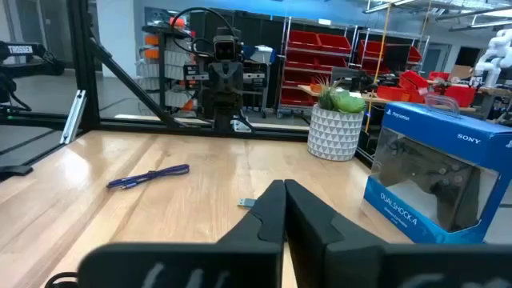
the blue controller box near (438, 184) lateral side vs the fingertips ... right
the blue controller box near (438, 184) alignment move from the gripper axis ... right 9 inches / down 5 inches
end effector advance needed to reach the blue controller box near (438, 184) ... 8 inches
